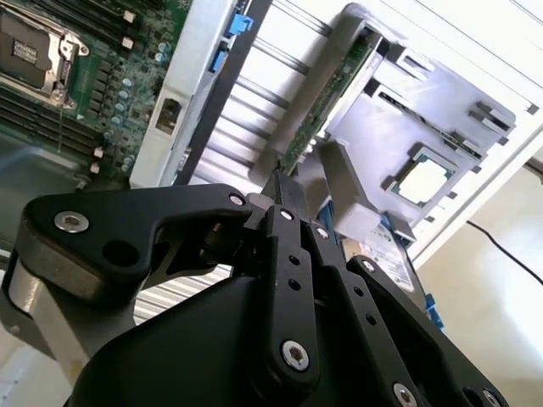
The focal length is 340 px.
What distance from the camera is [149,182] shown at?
205 millimetres

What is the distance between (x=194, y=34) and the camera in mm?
162

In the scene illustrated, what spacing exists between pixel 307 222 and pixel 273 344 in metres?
0.070

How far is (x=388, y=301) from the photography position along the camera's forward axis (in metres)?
0.105

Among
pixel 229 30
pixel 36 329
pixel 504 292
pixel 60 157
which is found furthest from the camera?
pixel 504 292

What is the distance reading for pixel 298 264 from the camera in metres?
0.090

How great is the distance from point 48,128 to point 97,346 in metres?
0.356

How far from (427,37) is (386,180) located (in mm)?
150

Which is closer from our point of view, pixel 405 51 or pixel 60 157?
pixel 405 51

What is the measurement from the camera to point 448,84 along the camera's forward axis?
332mm

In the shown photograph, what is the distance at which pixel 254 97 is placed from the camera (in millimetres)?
347

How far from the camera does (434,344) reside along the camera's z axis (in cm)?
9.1

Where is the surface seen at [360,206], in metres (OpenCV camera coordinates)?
(0.066, 0.003, 0.248)

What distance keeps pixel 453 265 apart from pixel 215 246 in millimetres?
1764

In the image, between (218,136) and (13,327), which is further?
(218,136)

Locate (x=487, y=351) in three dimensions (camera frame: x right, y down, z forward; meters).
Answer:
(1.271, 0.872, 1.947)

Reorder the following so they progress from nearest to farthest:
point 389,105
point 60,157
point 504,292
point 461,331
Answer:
point 389,105
point 60,157
point 504,292
point 461,331

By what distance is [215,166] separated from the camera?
38.8 cm

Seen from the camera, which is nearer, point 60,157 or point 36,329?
point 36,329

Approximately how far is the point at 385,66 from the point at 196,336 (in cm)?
33.0

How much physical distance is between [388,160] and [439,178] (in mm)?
59

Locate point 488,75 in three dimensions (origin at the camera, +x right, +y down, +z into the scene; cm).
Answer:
(21.9, -12.9, 33.4)

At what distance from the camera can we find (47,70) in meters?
0.308
